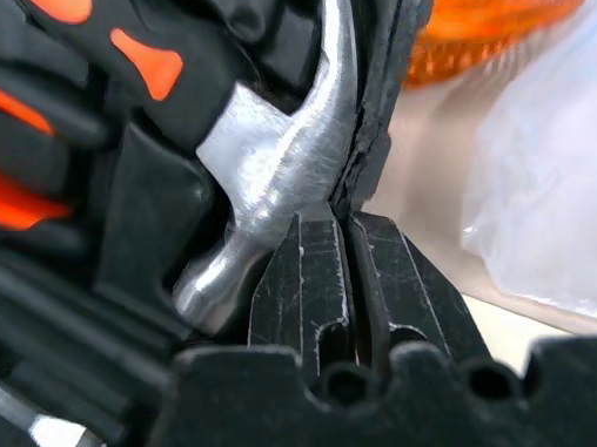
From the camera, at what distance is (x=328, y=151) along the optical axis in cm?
11.7

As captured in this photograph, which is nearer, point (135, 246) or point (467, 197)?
point (135, 246)

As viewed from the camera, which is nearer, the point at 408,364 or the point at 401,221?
the point at 408,364

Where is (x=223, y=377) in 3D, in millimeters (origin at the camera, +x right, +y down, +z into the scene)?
(-9, 19, 58)

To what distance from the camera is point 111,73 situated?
5.20 inches

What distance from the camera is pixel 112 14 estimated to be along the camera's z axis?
12.5 centimetres

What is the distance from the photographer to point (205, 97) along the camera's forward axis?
0.130m

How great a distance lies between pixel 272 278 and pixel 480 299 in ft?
0.462

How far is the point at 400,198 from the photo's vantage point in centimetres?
23.3

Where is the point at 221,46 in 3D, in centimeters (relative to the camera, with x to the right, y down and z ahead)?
(-2.1, -4.9, 12.8)

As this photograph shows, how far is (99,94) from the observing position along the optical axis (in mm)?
143

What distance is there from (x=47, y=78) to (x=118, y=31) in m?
0.036

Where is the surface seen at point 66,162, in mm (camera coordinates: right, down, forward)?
(-75, -20, 152)

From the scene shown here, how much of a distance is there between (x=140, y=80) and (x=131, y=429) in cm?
9.7

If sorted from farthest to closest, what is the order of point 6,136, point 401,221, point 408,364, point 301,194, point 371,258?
point 401,221
point 6,136
point 301,194
point 371,258
point 408,364

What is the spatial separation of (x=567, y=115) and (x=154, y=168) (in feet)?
0.847

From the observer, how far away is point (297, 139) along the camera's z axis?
4.60 inches

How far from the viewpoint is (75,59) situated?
140 millimetres

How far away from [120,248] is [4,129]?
58mm

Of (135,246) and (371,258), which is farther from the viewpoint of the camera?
(135,246)

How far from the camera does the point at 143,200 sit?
143 mm

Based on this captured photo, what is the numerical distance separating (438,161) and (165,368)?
179mm

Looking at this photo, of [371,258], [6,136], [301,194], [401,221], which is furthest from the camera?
[401,221]
